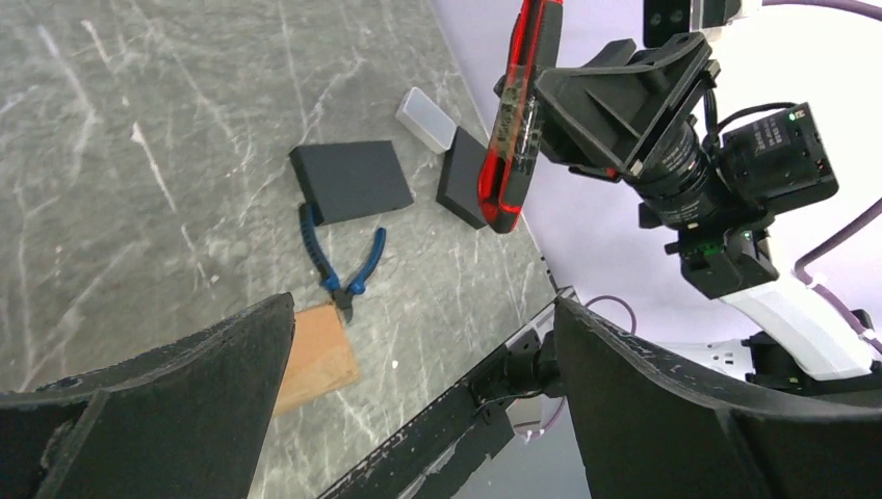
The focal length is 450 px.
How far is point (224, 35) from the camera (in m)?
0.55
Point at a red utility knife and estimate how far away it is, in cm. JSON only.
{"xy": [513, 150], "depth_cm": 26.9}
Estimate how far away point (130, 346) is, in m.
0.40
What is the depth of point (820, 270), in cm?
67.6
